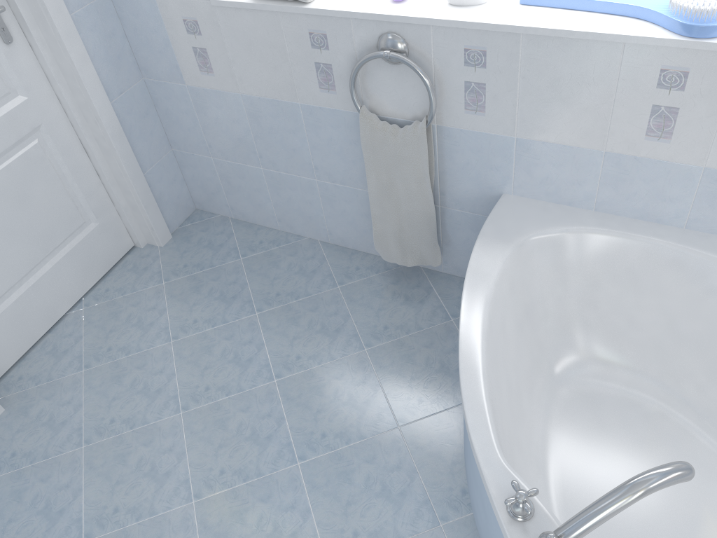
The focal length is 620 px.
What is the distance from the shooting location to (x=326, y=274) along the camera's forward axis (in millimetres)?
2491

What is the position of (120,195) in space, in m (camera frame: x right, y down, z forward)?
(-0.98, -0.30, 2.56)

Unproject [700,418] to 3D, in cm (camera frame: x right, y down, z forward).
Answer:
(100, 44, 182)

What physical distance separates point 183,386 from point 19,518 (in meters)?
0.62

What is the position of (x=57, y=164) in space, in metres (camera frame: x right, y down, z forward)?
(-1.13, -0.39, 2.32)

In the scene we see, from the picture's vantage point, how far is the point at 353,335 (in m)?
2.25

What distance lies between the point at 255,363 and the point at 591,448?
44.8 inches

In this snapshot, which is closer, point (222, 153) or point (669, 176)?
point (669, 176)

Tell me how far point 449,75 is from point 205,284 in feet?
4.30

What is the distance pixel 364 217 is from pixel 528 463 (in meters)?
1.09

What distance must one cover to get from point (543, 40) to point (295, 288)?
4.27 ft

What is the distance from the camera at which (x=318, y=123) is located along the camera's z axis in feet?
7.13

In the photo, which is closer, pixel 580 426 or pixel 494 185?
pixel 580 426

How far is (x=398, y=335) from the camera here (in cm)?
222

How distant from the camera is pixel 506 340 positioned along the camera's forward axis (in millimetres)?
1810

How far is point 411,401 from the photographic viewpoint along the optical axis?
2.03 metres

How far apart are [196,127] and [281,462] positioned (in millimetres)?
1362

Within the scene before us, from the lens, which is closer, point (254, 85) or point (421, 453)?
point (421, 453)

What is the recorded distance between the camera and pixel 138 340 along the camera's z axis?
237 centimetres

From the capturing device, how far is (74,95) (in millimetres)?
2249

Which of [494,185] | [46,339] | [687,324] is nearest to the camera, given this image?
[687,324]

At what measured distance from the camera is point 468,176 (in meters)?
2.03

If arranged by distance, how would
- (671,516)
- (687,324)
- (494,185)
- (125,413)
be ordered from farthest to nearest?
(125,413) → (494,185) → (687,324) → (671,516)
